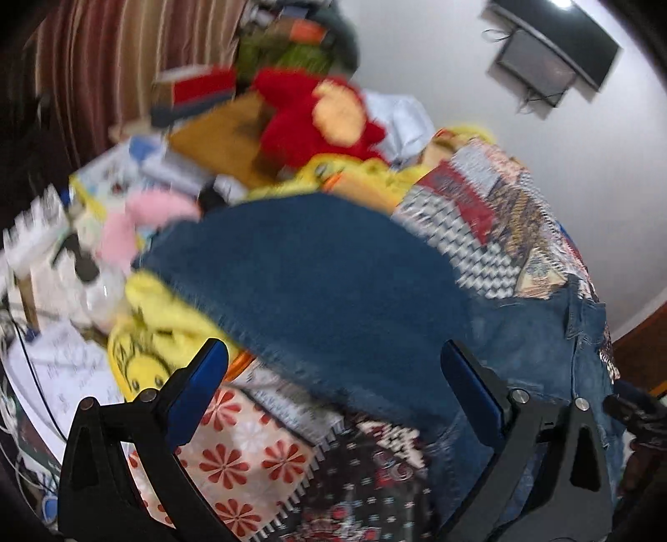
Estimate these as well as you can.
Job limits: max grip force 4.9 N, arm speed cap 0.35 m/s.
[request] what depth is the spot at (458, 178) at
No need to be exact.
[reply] Roughly 47 centimeters.
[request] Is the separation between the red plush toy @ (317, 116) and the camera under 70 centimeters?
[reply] yes
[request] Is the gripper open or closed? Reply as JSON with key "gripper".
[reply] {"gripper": "open"}
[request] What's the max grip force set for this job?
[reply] 4.9 N
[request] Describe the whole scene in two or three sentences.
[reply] Two black gripper jaws with blue pads reach in from the bottom over a denim garment spread on a patchwork cover. Behind it are a red plush-looking item and yellow fabric, with papers and mixed clutter on the left. A striped curtain hangs at the back left, and a dark screen is mounted on the pale wall at upper right.
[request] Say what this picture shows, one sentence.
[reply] A wrist or hand-held gripper camera view of blue denim clothing lying on a patchwork-covered bed, with a cluttered surface beside it.
